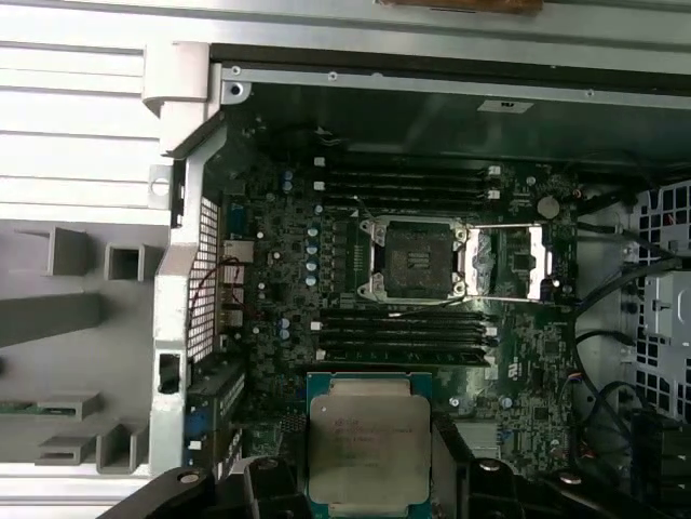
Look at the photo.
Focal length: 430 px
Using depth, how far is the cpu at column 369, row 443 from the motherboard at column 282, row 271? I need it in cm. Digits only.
23.1
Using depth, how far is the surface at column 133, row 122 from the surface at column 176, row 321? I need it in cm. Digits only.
25.4
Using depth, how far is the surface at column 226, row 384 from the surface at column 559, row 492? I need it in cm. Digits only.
22.7
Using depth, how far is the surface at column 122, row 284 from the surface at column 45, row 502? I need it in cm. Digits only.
20.0
